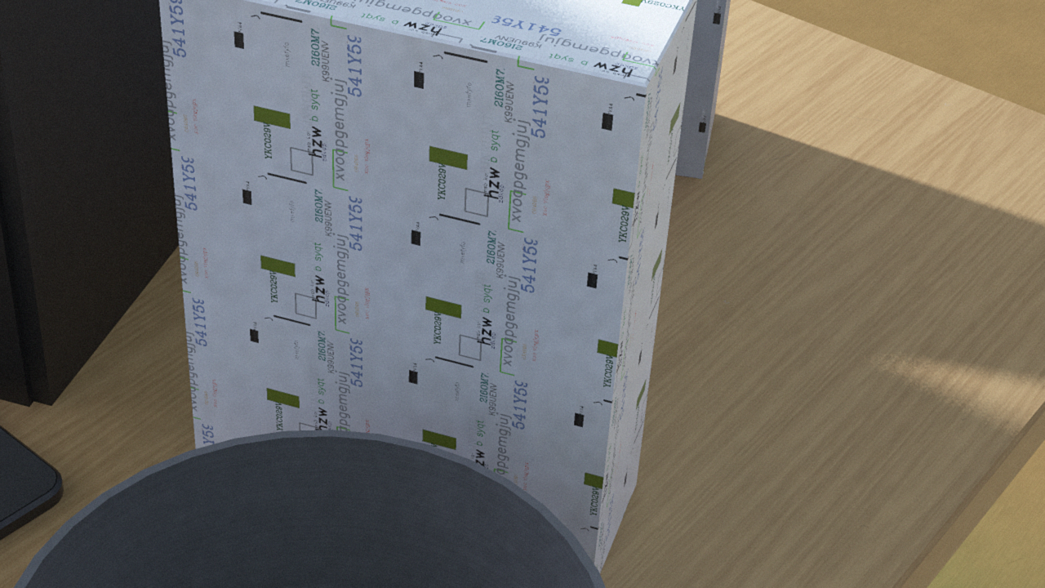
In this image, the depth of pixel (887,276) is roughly 79.6 cm.
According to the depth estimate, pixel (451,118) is 53.7 cm from the camera.
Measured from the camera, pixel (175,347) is 73.4 cm away.
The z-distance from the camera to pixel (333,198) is 57.0 cm.
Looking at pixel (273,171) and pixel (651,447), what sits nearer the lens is pixel (273,171).
